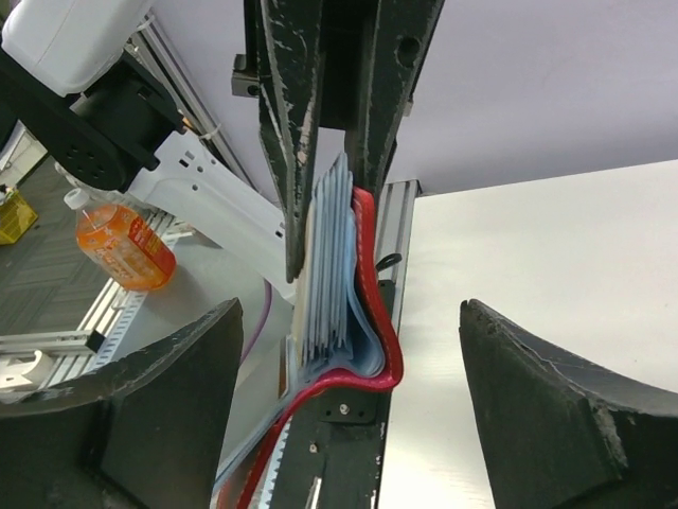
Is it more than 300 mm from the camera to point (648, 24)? Yep
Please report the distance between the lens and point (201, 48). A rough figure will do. It's about 662 mm away.
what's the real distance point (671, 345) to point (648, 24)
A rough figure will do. 364 mm or so.
